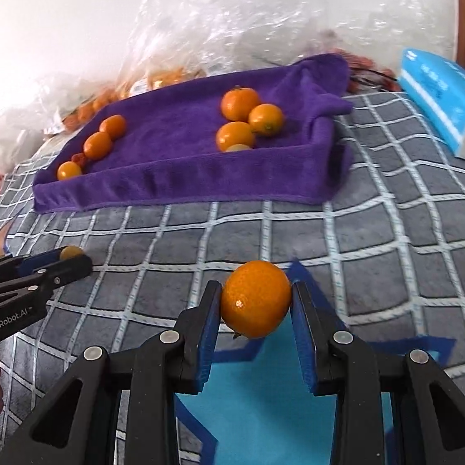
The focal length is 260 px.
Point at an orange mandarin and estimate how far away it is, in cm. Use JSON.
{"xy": [255, 299], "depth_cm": 10.1}
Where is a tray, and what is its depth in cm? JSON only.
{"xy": [184, 186], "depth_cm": 19.5}
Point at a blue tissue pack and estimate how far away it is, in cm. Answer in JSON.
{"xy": [460, 110], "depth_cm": 15.8}
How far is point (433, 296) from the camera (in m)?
0.113
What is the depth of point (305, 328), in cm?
8.2
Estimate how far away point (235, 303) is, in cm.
10.2
